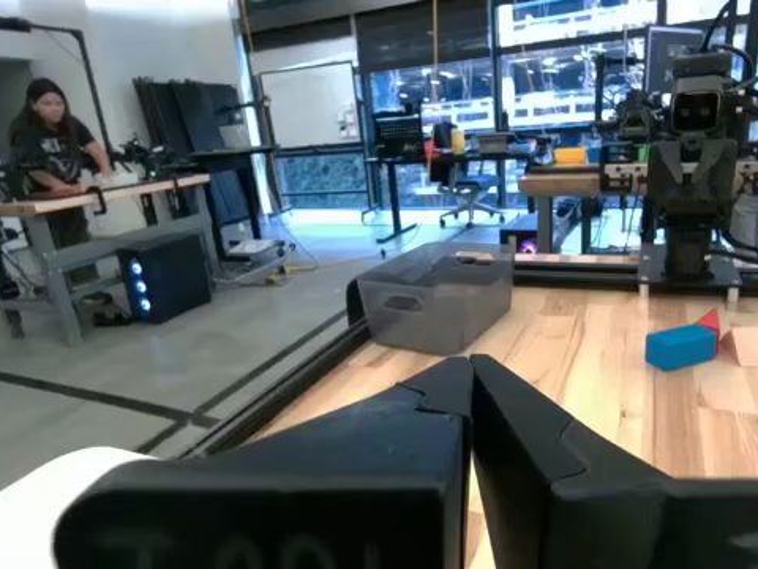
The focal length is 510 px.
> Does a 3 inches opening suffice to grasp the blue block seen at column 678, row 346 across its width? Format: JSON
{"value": true}
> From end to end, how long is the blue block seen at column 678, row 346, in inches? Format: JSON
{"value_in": 2.9}
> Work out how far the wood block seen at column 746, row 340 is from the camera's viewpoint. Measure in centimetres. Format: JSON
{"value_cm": 53.5}
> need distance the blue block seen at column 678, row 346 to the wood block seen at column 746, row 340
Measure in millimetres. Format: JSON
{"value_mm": 95}
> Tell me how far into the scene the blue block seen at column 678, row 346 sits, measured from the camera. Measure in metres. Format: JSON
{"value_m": 0.502}
